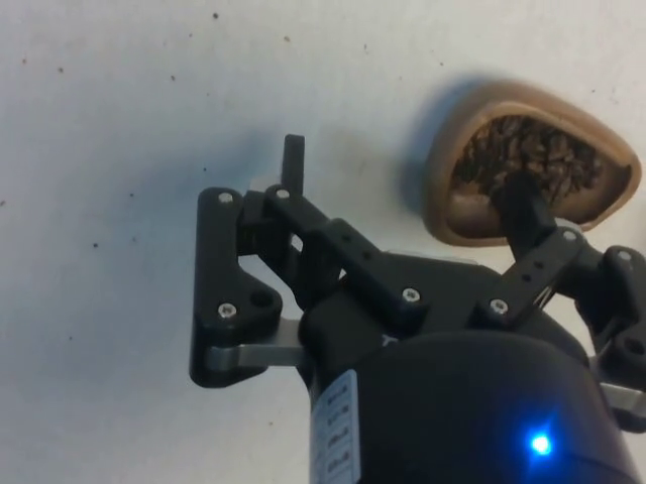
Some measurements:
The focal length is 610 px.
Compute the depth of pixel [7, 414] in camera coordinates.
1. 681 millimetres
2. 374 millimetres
2. 374 millimetres
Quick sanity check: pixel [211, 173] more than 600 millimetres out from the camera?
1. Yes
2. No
2. No
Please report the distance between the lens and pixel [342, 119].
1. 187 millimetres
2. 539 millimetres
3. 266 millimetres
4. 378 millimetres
3. 266 millimetres
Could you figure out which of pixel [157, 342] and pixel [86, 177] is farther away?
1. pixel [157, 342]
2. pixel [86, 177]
1. pixel [157, 342]
